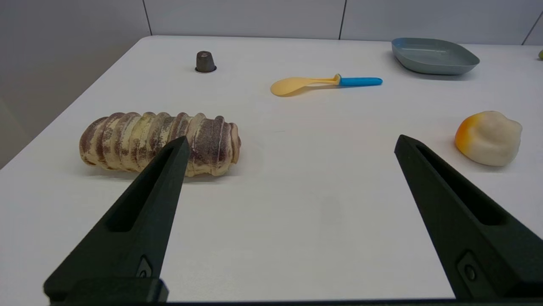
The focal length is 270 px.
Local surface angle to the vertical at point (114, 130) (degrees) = 76
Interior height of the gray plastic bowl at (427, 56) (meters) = 0.020
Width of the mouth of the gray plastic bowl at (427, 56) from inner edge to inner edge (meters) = 0.134
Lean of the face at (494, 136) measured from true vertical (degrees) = 33
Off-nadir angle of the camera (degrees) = 50
